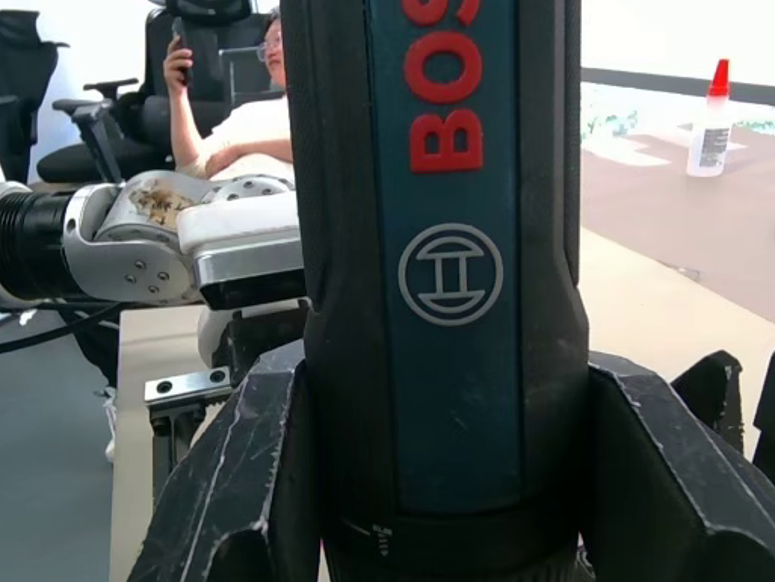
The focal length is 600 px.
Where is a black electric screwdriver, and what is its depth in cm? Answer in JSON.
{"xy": [434, 49], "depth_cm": 6.2}
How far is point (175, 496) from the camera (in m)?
0.061
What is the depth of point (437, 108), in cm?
6.4
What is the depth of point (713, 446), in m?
0.063
